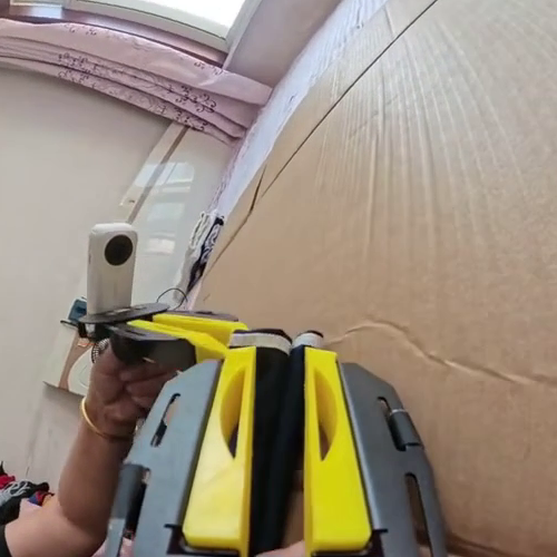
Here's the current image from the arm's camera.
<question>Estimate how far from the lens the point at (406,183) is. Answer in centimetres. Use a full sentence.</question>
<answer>The range from the camera to the point at (406,183) is 22.1 centimetres.</answer>
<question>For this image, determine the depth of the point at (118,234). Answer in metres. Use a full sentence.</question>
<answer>The point at (118,234) lies at roughly 0.257 metres from the camera.</answer>
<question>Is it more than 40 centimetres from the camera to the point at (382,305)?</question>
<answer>nope</answer>
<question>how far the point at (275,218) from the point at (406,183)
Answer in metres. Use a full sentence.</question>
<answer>Measured in 3D, the distance from the point at (275,218) to the point at (406,183) is 0.324 metres.</answer>
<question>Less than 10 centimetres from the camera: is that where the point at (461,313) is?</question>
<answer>nope</answer>
